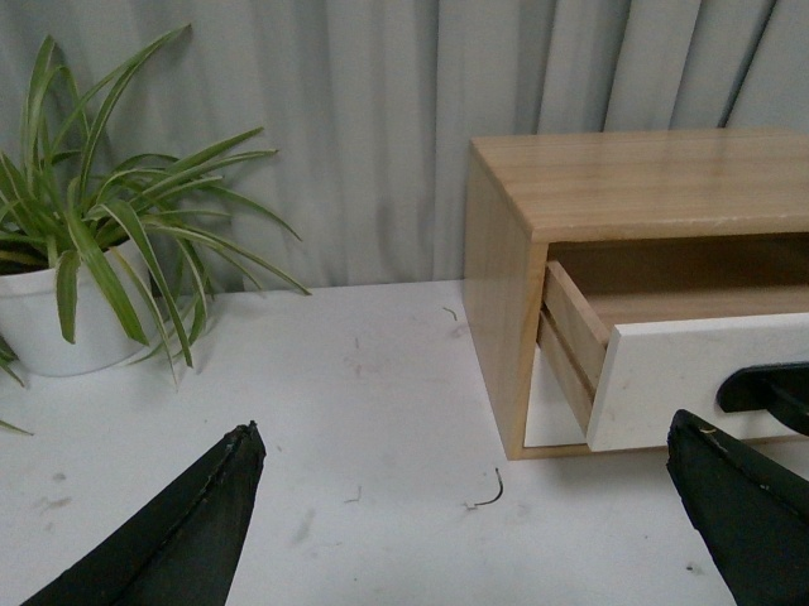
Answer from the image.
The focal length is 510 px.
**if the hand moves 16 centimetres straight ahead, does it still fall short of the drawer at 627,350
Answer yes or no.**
no

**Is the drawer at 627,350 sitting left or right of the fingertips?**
right

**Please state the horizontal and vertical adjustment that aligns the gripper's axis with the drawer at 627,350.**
right 9.7 centimetres, down 6.6 centimetres

